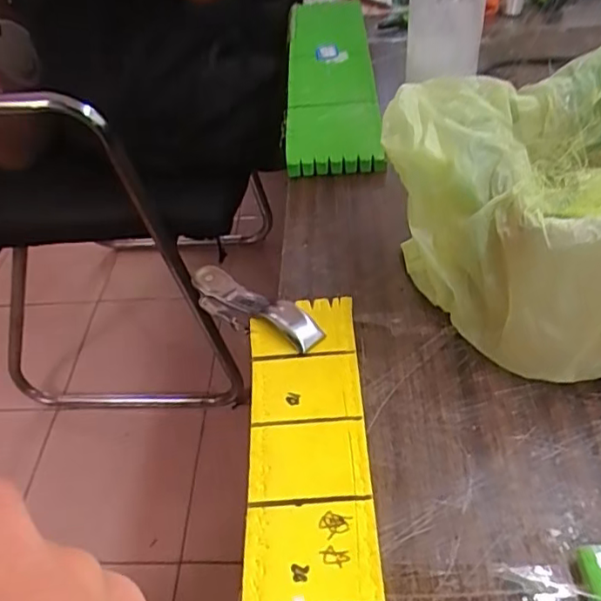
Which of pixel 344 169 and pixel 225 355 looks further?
pixel 225 355

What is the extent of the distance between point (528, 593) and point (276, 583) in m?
0.104

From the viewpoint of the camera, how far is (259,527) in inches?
10.10

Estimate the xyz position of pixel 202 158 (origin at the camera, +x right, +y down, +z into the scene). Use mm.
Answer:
(-155, -225, 934)

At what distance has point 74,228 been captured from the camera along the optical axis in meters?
0.934

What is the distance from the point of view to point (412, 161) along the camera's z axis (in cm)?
31.0

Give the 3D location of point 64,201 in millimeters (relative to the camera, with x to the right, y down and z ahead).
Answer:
(-369, -154, 918)

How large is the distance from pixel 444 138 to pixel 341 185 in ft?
0.580

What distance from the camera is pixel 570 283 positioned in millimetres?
268

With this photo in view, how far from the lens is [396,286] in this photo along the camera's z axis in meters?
0.376

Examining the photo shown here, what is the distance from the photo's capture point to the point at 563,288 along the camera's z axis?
0.270 meters

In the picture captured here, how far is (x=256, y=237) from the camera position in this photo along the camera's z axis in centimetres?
159.2

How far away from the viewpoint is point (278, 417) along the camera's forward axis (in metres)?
0.298

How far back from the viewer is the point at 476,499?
27.2 cm

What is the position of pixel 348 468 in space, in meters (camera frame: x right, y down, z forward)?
(0.023, 0.079, 0.275)

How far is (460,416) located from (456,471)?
0.032 meters

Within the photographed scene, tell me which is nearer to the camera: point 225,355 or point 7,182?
point 7,182

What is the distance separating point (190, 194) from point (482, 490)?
2.677 feet

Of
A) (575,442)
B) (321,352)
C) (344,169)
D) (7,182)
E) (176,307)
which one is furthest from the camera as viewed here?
(176,307)

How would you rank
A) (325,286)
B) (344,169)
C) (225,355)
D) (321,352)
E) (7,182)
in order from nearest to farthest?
1. (321,352)
2. (325,286)
3. (344,169)
4. (7,182)
5. (225,355)

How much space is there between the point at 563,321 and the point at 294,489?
5.89 inches

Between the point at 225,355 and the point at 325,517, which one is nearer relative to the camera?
the point at 325,517

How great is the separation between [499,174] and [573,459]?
143 millimetres
